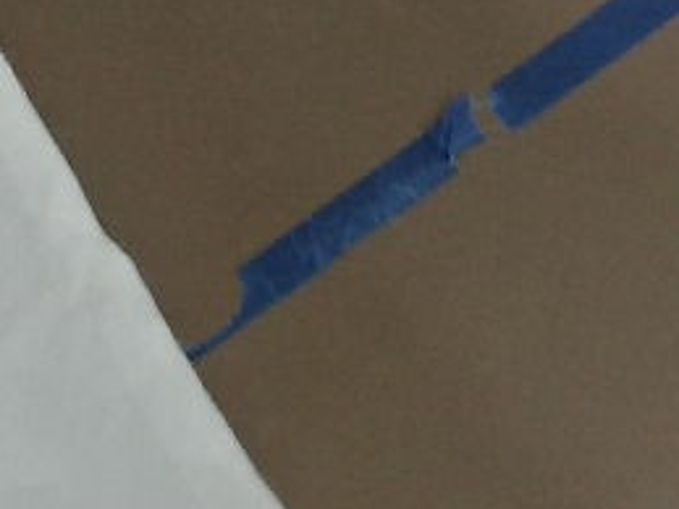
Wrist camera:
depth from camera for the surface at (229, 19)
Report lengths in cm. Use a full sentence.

The surface at (229, 19) lies at roughly 23.5 centimeters from the camera.

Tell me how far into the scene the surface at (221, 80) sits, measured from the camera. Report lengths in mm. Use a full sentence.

The surface at (221, 80) sits 236 millimeters from the camera.

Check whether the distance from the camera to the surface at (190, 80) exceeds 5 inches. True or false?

true

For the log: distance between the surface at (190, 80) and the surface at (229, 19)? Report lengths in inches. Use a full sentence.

The segment joining the surface at (190, 80) and the surface at (229, 19) has a length of 0.6 inches.

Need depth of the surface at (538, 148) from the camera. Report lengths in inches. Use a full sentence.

Relative to the camera, the surface at (538, 148) sits at a depth of 9.5 inches.

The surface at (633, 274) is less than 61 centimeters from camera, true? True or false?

true

